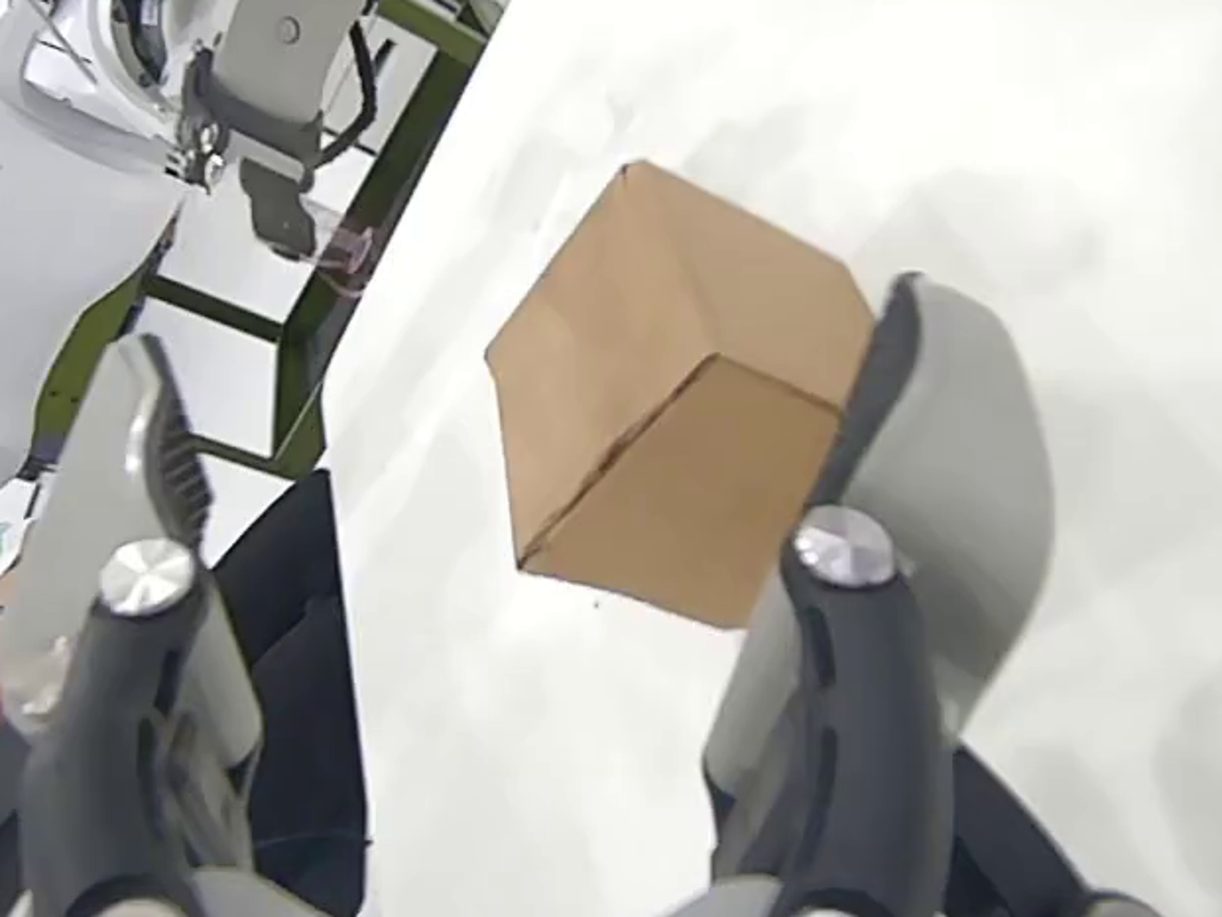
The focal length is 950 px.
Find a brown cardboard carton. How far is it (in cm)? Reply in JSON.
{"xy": [677, 365], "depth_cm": 20.8}
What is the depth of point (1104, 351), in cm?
20.4
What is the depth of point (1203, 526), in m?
0.174
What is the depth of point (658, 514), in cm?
22.7
